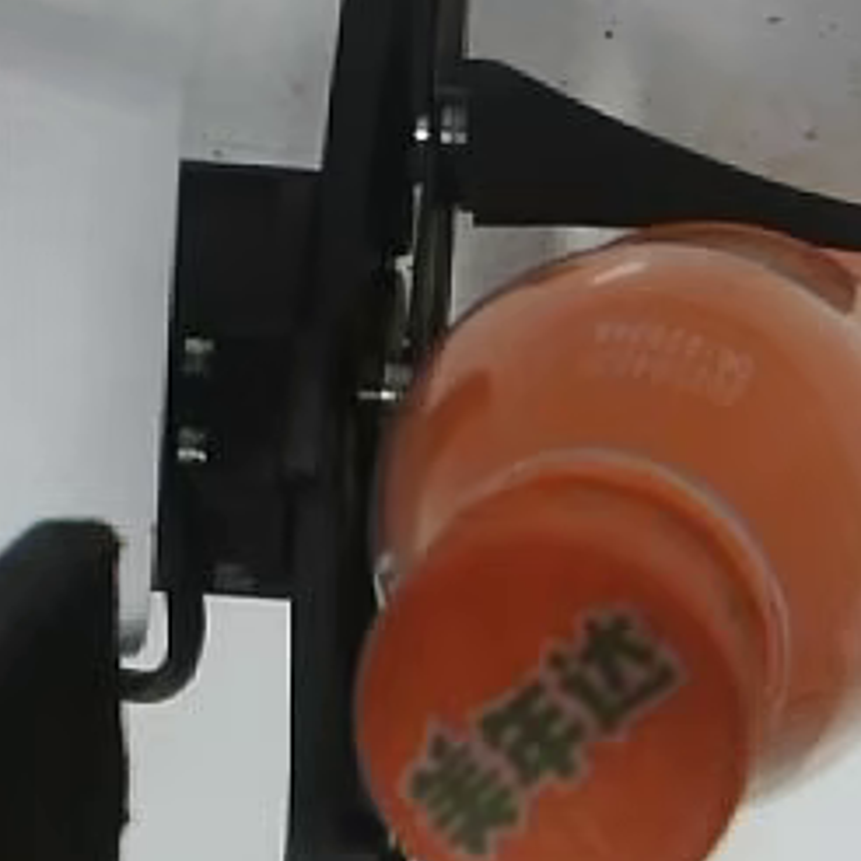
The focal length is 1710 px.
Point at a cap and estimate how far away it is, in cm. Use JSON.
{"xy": [565, 663], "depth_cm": 12.3}
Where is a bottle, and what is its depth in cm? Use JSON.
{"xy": [659, 488], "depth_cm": 13.7}
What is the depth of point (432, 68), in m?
0.258
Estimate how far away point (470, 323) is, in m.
0.189
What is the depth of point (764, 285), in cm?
18.3
